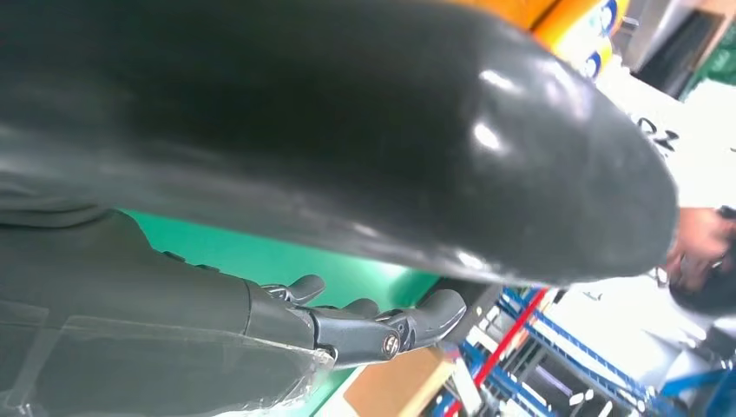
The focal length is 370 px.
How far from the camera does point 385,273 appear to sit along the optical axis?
2.035ft
